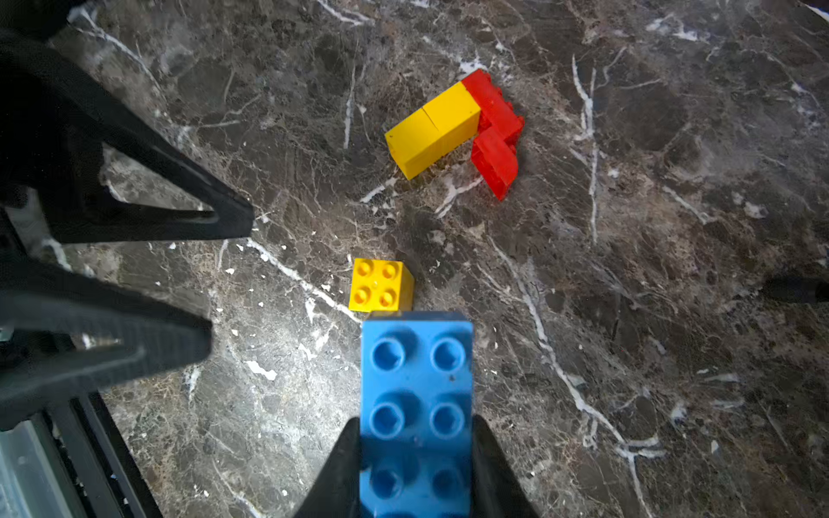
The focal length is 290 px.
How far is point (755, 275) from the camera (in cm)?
23.0
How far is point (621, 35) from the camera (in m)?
0.272
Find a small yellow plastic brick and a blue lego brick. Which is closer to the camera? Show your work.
Small yellow plastic brick: pixel (441, 124), depth ~ 24.4 cm
Blue lego brick: pixel (416, 405), depth ~ 8.0 cm
Comparison: 8.0 < 24.4
Answer: blue lego brick
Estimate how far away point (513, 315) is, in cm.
24.5
